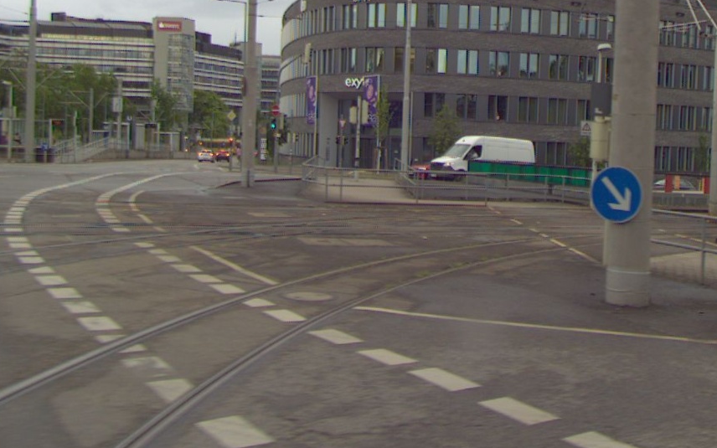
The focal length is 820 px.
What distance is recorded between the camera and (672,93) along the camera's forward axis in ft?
240

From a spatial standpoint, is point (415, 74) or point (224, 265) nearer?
point (224, 265)

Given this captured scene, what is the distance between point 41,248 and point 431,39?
6289 centimetres

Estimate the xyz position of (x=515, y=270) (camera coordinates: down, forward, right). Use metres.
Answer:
(0.51, 9.63, 1.84)

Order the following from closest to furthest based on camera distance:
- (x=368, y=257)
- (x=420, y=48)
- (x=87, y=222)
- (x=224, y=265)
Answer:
(x=224, y=265)
(x=368, y=257)
(x=87, y=222)
(x=420, y=48)

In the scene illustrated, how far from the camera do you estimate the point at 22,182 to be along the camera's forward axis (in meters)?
17.4

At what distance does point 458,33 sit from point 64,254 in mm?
63388

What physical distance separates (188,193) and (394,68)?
173 feet

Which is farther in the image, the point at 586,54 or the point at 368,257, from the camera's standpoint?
the point at 586,54

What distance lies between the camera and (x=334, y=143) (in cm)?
7527

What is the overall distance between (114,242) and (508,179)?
26229 millimetres

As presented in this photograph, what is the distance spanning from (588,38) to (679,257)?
200 feet

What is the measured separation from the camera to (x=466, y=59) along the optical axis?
225 ft

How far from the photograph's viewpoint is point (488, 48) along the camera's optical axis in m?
68.5

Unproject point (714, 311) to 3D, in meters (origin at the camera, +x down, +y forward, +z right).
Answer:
(0.79, 7.64, 3.35)

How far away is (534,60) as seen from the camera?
2730 inches

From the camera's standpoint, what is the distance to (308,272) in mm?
8310

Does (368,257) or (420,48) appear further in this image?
(420,48)

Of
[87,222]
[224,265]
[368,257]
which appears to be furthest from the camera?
[87,222]

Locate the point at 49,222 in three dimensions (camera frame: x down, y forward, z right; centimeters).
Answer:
(-3, 1046, -379)

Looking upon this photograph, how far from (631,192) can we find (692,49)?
72381 millimetres

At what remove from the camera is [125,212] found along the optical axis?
12.9m

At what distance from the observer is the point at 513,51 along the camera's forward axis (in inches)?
2709
